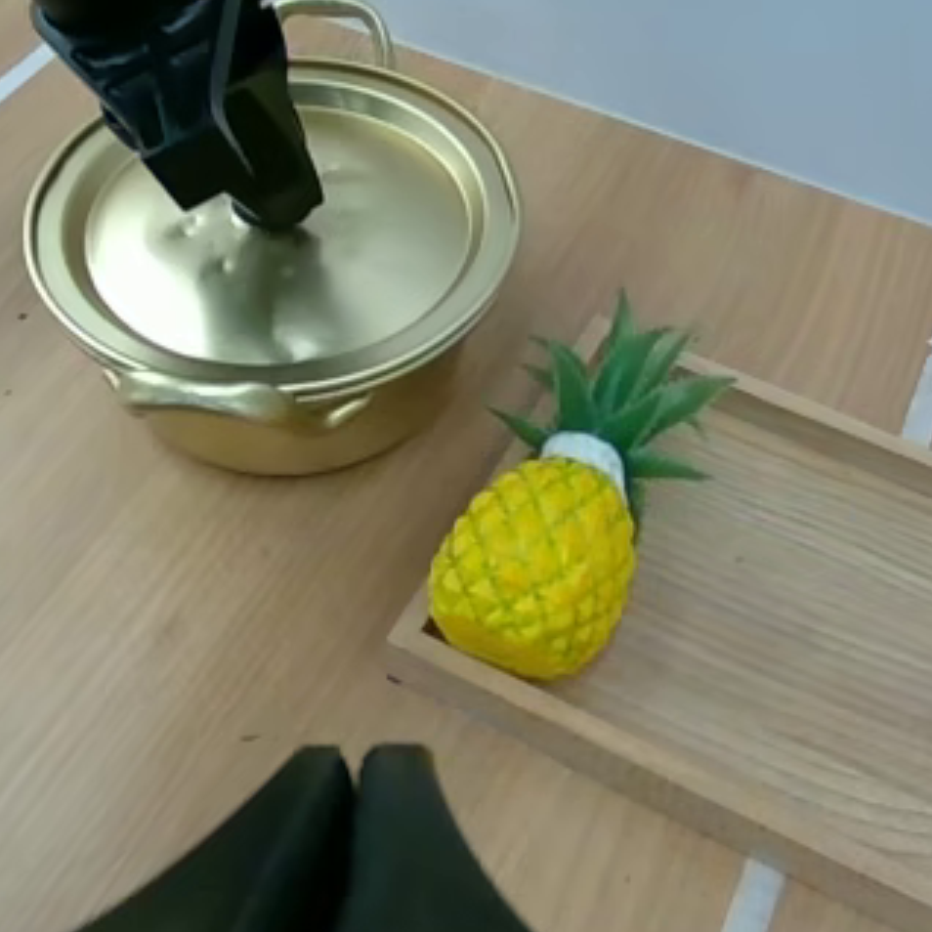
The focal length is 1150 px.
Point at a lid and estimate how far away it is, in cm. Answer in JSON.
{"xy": [347, 300], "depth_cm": 37.3}
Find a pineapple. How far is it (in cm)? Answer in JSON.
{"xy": [529, 578], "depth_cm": 32.5}
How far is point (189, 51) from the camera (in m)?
0.281
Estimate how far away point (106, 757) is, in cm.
35.6
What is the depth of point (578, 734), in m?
0.343
